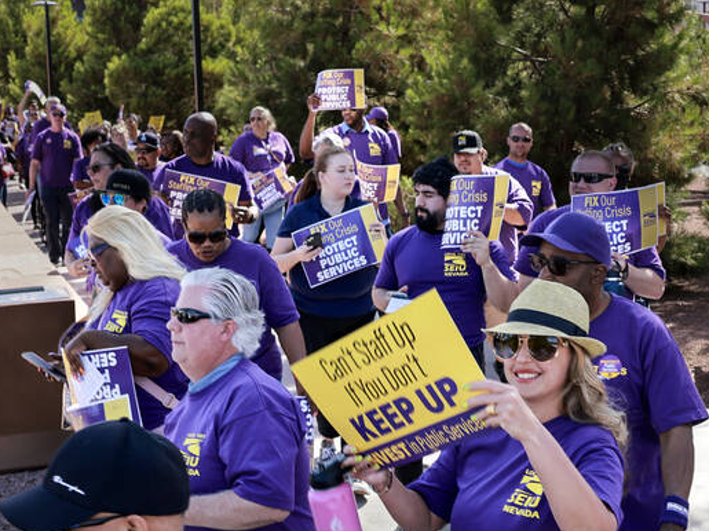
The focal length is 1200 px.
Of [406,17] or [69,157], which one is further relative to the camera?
[406,17]

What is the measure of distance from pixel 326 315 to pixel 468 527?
14.2 ft

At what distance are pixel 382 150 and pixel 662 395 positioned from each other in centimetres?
888

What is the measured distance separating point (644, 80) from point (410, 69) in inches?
306

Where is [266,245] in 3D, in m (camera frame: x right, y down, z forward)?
(-0.67, -0.15, 9.14)

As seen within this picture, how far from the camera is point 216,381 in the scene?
3536 mm

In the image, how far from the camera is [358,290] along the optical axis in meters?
7.39

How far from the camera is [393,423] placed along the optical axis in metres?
3.10

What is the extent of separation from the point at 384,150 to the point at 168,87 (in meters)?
20.1

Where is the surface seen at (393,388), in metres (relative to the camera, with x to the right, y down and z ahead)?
(0.10, 0.32, 3.08)

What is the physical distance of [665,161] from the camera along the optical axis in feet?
45.7

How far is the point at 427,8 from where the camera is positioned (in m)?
20.3

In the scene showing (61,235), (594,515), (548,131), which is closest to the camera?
(594,515)

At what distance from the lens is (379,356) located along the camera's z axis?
3.11 metres

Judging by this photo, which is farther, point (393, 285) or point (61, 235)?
point (61, 235)

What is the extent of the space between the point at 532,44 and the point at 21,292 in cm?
765

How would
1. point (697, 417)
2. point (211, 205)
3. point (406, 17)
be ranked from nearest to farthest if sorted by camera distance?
point (697, 417)
point (211, 205)
point (406, 17)

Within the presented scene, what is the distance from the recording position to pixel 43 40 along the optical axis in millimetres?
40038

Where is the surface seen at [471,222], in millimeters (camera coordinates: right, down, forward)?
(613, -225, 6262)

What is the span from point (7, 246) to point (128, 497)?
30.3ft

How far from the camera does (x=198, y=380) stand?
141 inches

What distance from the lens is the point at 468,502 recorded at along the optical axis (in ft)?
10.2
